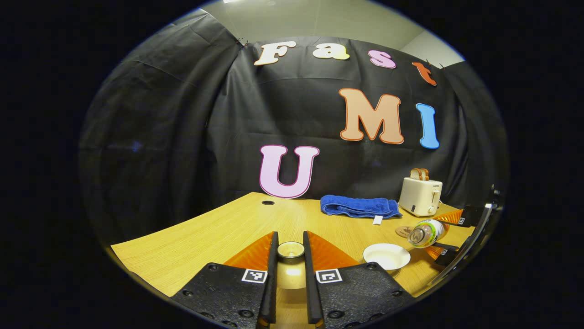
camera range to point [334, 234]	35.4 centimetres
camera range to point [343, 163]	72.3 centimetres
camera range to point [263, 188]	78.3 centimetres
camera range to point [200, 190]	69.5 centimetres
